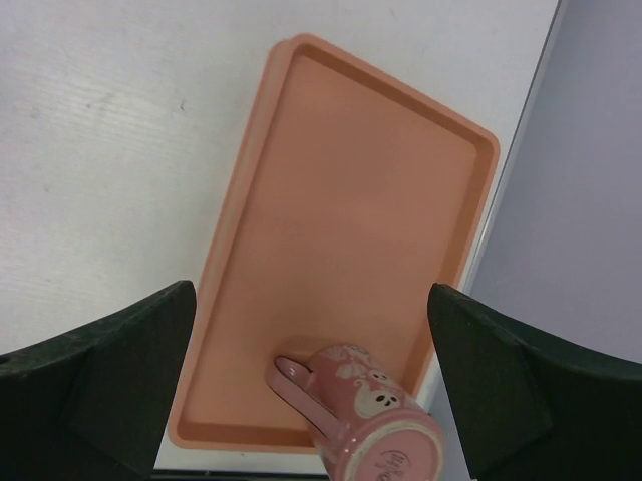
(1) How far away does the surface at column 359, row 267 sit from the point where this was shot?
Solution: 36.7 cm
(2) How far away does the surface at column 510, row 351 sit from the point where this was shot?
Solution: 8.6 cm
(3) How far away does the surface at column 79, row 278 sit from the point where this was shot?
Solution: 30.3 cm
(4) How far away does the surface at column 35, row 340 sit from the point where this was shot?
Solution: 30.1 cm
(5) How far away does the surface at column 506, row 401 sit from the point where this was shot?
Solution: 8.8 cm
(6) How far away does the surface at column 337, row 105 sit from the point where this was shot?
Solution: 33.5 cm
